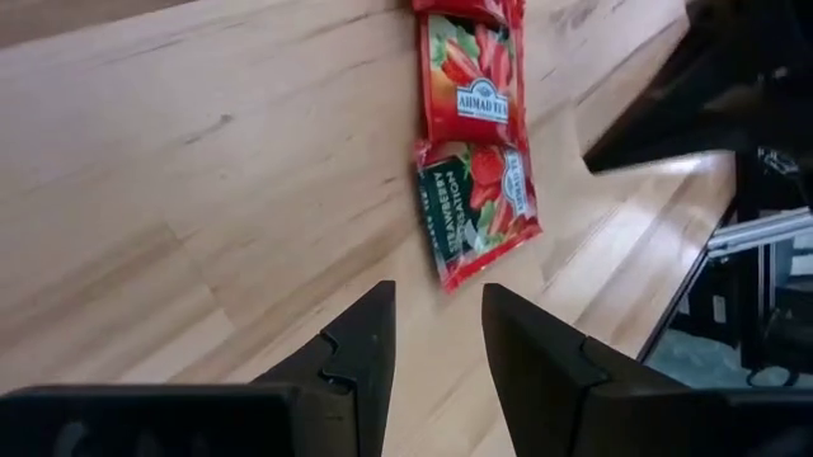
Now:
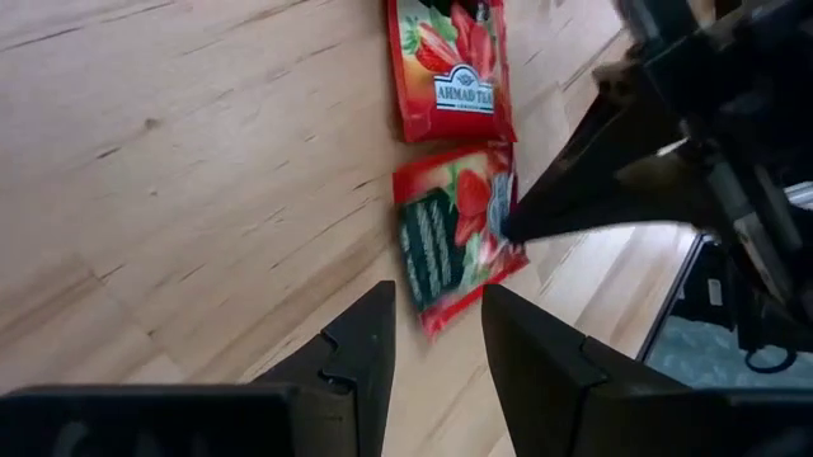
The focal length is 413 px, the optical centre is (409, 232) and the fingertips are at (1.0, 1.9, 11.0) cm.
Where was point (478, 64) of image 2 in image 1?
[496, 78]
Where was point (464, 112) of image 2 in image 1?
[481, 120]
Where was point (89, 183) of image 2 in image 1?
[176, 163]
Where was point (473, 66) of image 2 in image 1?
[491, 80]
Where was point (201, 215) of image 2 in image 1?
[258, 196]
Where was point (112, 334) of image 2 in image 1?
[185, 288]
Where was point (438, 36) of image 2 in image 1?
[463, 52]
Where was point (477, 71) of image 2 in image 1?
[495, 85]
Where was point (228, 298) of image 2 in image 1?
[275, 266]
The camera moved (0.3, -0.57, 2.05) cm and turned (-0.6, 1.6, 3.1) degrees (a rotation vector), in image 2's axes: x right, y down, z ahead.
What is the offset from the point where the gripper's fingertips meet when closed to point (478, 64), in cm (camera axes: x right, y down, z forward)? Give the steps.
Match in image 1: (496, 78)
Lens distortion: small
With the camera's turn undone = (496, 78) rotated by (0.6, -1.6, -3.1) degrees = (476, 70)
Shift in y = 70 - 64 = 6 px, too small to triangulate
Estimated depth ≈ 16.1 cm
Right of the camera = (x - centre x) × depth / focal length = (478 - 409) × 16.1 / 413 = 2.7 cm
Down from the camera = (y - centre y) × depth / focal length = (64 - 232) × 16.1 / 413 = -6.5 cm
From the fingertips = (right, down, depth) - fingertips = (2.7, -6.5, 16.1) - (1.0, 1.9, 11.0) = (1.7, -8.4, 5.1) cm
If I closed now, would that point be between the fingertips? no
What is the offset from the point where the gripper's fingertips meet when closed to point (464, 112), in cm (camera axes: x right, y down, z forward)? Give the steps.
Match in image 1: (481, 120)
Lens distortion: small
With the camera's turn undone = (481, 120) rotated by (0.6, -1.6, -3.1) degrees = (463, 112)
Shift in x = 463 - 464 = -1 px, too small to triangulate
Estimated depth ≈ 15.6 cm
Right of the camera = (x - centre x) × depth / focal length = (464 - 409) × 15.6 / 413 = 2.1 cm
Down from the camera = (y - centre y) × depth / focal length = (112 - 232) × 15.6 / 413 = -4.5 cm
From the fingertips = (right, down, depth) - fingertips = (2.1, -4.5, 15.6) - (1.0, 1.9, 11.0) = (1.1, -6.4, 4.6) cm
If I closed now, would that point be between the fingertips? no
